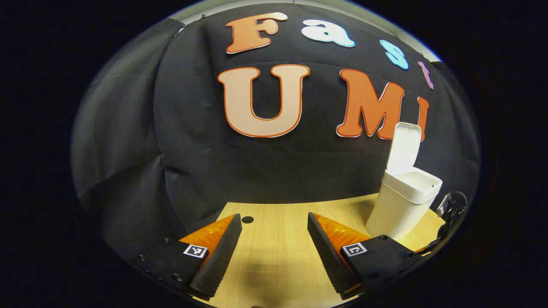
Prompt: Please estimate how far pixel (323, 60) lies from pixel (257, 133). (Unit: centimeters)
Response: 42.8

Prompt: Does pixel (305, 110) or pixel (212, 197) sit farther from the camera?
Response: pixel (212, 197)

Prompt: Which is closest to the camera between pixel (249, 187) and pixel (323, 60)?
Response: pixel (323, 60)

Prompt: the depth at pixel (362, 195) in centimeters?
Response: 65.6

Prompt: Please compute the straight-line distance between pixel (249, 187) and pixel (212, 197). (Unit: centimeters)
Response: 20.3

Prompt: Need depth of pixel (257, 133) from the camera. (Unit: centimeters)
Response: 51.7

